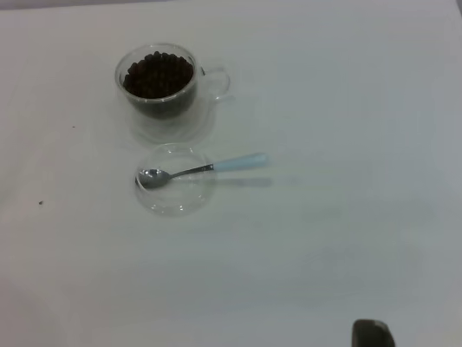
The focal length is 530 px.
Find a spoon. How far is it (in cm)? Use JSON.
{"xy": [152, 178], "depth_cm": 56.9}
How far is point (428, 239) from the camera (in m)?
0.525
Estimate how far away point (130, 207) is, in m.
0.556
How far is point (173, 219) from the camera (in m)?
0.547
